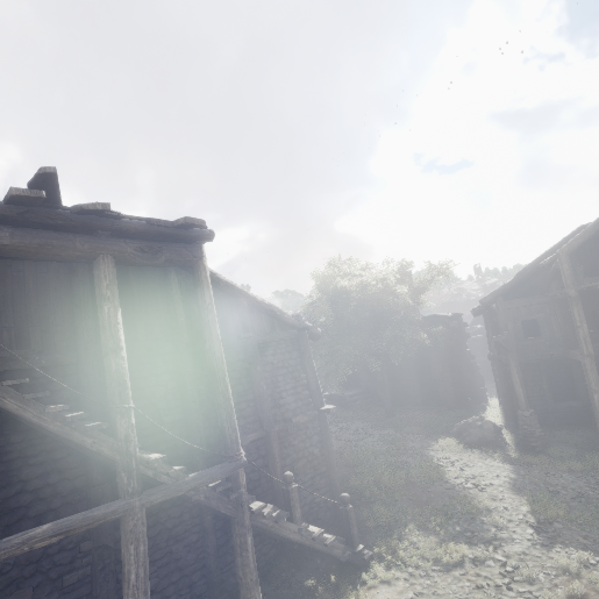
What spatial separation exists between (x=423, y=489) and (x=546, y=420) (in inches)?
439

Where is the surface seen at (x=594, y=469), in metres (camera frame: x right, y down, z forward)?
(10.73, 6.19, 14.41)

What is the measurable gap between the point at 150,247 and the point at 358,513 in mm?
11146

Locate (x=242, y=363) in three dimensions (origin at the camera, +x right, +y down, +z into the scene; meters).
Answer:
(-1.84, 2.03, 11.78)

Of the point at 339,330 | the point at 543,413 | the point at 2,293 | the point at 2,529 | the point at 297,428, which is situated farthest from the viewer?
the point at 339,330

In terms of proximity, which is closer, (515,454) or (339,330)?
(515,454)

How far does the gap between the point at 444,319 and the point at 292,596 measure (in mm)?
21581

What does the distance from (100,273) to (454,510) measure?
12752 millimetres

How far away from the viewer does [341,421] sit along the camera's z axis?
24.9m

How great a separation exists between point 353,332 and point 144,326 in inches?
683

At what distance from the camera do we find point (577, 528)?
35.9ft

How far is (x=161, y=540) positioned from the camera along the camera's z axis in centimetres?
896

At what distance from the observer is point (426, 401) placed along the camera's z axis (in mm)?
30608

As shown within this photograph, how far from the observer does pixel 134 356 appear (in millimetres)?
9498

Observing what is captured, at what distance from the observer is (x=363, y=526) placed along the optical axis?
40.4ft

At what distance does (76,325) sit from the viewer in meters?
8.62

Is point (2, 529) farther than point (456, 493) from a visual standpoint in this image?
No

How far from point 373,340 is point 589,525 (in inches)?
586

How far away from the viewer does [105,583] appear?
311 inches

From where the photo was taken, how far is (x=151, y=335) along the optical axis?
9939 mm

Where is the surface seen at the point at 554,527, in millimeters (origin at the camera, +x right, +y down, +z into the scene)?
(7175, 6453, 11163)

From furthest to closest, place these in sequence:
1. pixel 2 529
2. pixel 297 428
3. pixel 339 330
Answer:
1. pixel 339 330
2. pixel 297 428
3. pixel 2 529

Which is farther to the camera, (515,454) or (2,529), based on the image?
(515,454)
